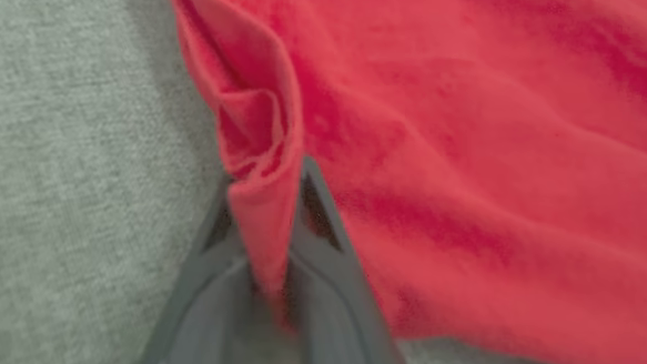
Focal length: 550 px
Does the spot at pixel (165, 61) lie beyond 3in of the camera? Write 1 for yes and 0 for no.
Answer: 1
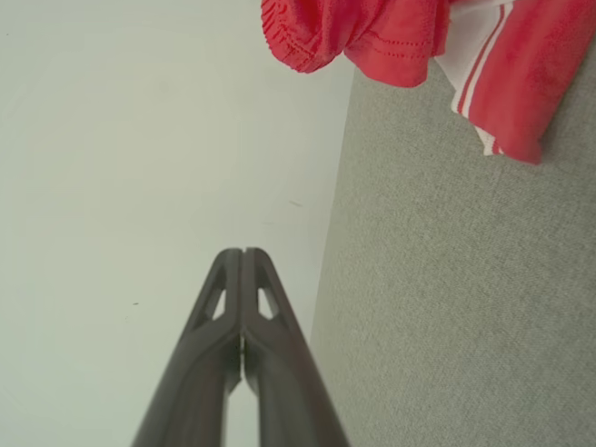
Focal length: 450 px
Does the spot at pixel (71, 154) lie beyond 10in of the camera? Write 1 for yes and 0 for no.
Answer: 1
